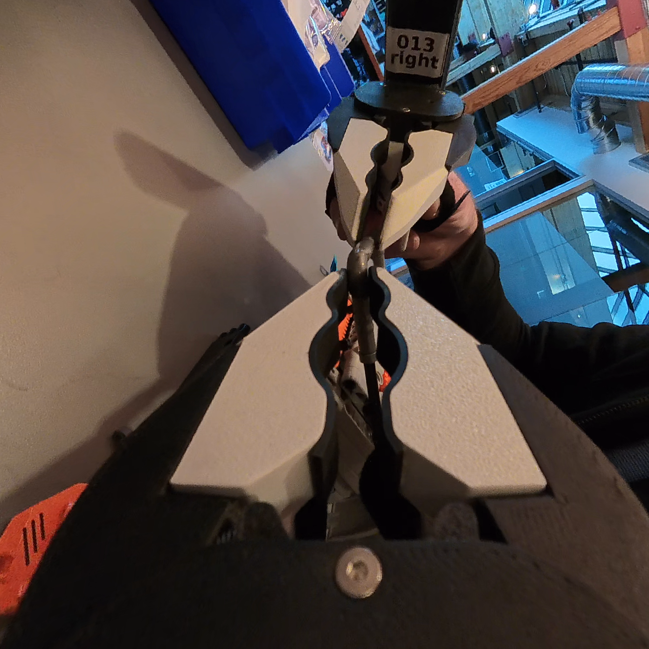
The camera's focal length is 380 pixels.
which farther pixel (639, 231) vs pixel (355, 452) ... pixel (639, 231)
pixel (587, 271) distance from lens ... 115.0 inches
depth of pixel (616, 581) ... 1.9 inches
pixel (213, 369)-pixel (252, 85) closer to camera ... pixel (213, 369)
